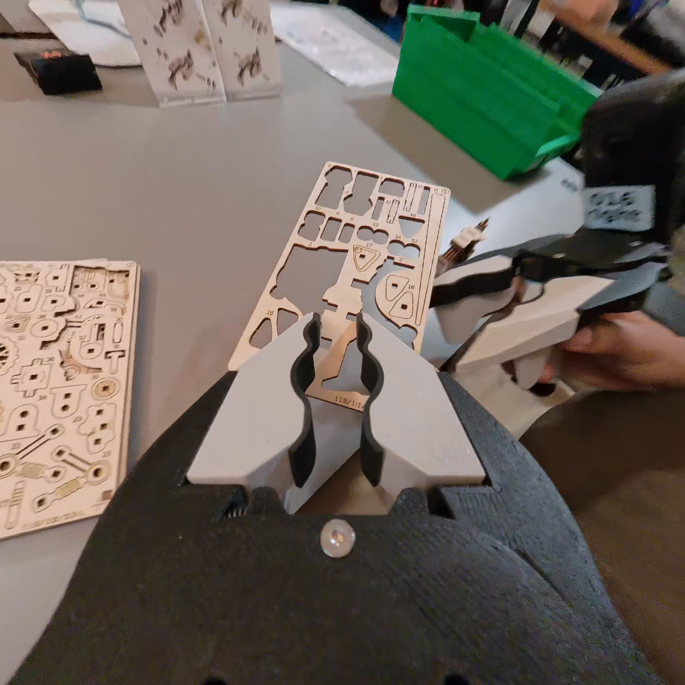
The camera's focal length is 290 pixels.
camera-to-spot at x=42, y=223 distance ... 8.8 inches.
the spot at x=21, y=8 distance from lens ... 14.2 inches.
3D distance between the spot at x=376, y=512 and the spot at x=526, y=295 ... 7.7 inches.
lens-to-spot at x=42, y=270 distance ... 7.6 inches.
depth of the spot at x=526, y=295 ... 8.9 inches.
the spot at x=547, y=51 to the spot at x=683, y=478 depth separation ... 46.6 inches.
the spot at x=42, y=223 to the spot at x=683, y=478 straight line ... 18.2 inches.
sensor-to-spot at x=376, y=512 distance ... 7.4 inches.
